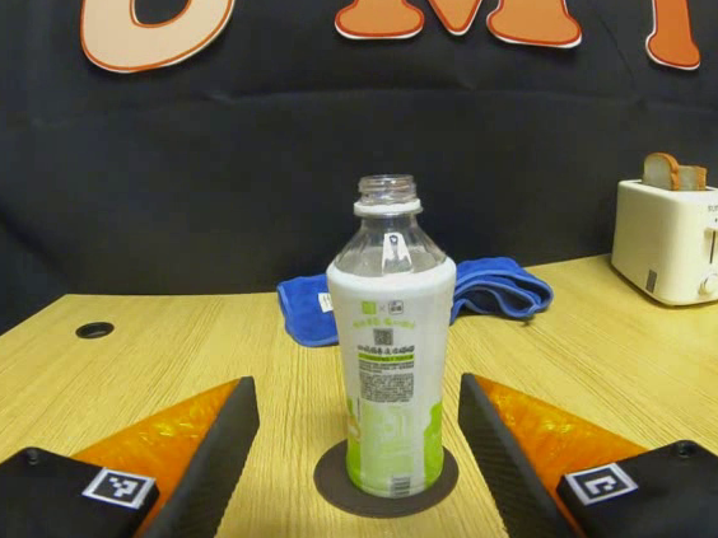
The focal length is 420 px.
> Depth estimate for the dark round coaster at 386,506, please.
19.9 cm
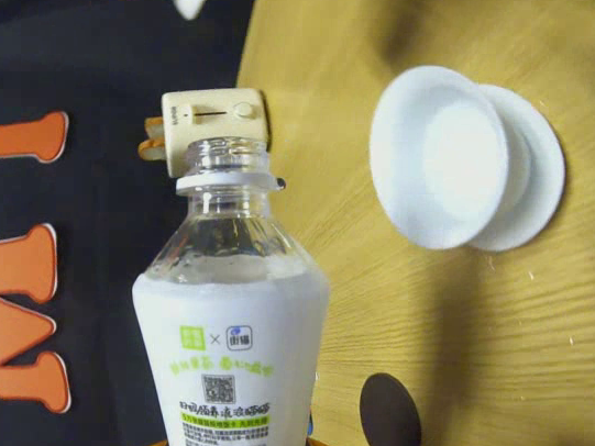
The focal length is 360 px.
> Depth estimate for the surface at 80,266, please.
52.5 cm
